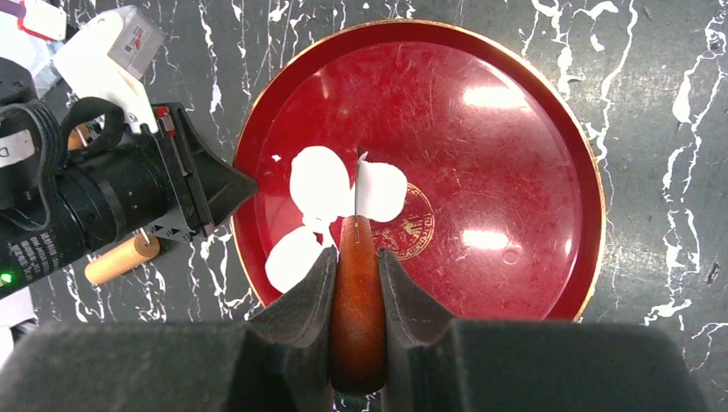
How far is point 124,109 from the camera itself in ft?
0.771

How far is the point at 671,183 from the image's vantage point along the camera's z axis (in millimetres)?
245

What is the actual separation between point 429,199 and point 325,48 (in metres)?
0.144

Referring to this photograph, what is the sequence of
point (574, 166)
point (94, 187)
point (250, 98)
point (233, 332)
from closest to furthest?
point (233, 332), point (94, 187), point (574, 166), point (250, 98)

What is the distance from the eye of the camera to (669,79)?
235mm

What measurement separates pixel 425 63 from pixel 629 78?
0.135 meters

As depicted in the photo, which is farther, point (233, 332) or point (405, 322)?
point (405, 322)

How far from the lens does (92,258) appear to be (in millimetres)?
488

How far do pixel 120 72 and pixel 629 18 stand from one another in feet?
1.022

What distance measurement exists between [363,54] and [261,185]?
0.151 meters

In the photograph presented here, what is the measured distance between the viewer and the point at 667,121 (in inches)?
9.44

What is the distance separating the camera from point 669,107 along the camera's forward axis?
23.8 cm

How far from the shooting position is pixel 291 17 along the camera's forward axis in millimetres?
321

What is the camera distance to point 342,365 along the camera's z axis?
9.0 cm

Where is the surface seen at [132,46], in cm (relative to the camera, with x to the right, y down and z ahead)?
(-13.7, -9.4, 22.3)

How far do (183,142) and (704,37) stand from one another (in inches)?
13.21

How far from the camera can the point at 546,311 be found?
287 millimetres

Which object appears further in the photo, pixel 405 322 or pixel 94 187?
pixel 94 187

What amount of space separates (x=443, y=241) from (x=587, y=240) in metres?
0.103

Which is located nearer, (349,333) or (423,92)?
(349,333)

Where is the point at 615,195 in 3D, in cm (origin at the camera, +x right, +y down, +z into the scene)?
(17.3, -0.7, 25.9)

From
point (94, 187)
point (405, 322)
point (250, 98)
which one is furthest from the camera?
point (250, 98)

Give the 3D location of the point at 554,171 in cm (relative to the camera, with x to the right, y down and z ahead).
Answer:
(13.5, -2.4, 26.7)
